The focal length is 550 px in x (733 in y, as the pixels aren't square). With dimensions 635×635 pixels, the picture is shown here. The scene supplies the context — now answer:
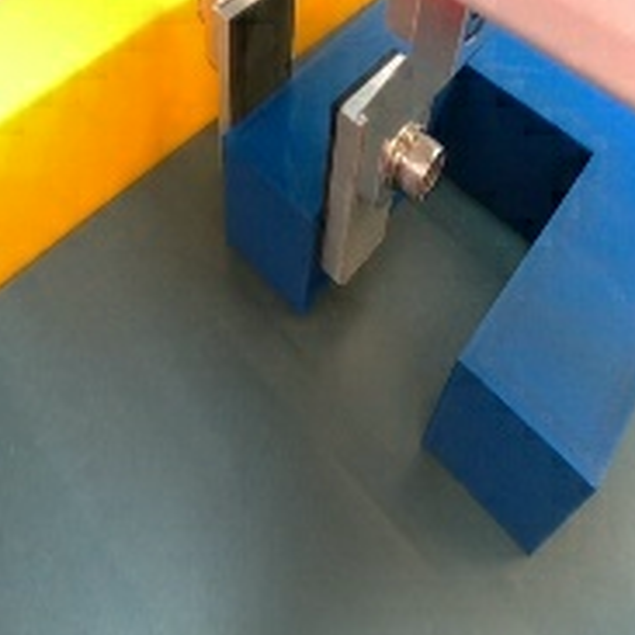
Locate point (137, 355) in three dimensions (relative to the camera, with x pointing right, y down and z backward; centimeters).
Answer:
(-4.8, 0.8, -14.0)

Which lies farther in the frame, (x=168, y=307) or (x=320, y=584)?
(x=168, y=307)

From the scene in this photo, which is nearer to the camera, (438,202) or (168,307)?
(168,307)

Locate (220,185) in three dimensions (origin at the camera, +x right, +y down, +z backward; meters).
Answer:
(-0.031, -0.031, -0.169)

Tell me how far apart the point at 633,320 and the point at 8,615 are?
13.8cm

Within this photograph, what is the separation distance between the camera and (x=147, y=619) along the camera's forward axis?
11.3 centimetres

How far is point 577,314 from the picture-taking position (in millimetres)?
117

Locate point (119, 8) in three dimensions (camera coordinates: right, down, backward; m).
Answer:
(-0.054, -0.064, -0.144)

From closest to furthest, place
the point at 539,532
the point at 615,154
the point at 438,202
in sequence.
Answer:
1. the point at 539,532
2. the point at 615,154
3. the point at 438,202

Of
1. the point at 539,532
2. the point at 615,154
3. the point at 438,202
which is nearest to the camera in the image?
the point at 539,532

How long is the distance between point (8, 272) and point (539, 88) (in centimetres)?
15.0

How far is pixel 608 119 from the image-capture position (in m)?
0.145

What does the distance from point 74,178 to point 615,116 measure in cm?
14.5

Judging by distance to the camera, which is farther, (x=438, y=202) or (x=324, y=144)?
(x=438, y=202)

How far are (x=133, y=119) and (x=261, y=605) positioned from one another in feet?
0.348

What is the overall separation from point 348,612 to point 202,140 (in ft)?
0.385

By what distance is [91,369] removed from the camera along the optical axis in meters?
0.136

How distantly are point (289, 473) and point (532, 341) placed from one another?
58mm

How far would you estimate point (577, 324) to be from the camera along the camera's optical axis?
11.6 centimetres

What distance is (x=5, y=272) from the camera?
144 mm

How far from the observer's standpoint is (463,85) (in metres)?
0.154

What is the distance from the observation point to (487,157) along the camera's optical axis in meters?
0.161

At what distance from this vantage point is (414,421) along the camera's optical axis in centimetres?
14.0
